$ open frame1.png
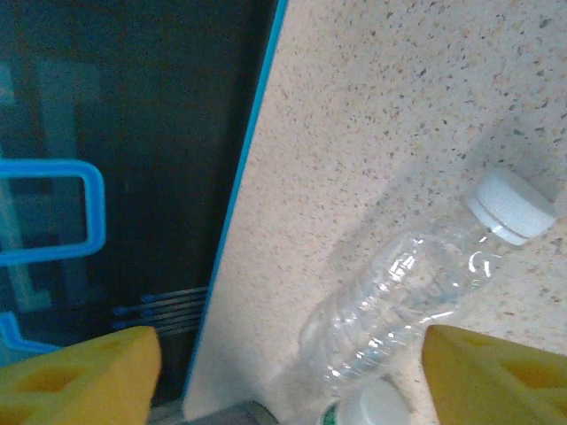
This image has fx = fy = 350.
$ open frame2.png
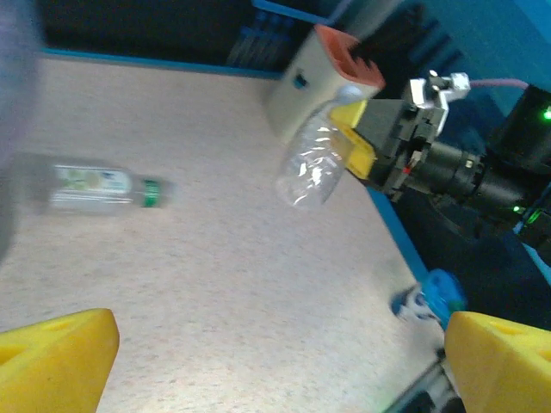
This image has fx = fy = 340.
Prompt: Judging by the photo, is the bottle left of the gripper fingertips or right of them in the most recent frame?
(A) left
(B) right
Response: A

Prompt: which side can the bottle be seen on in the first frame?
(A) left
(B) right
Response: B

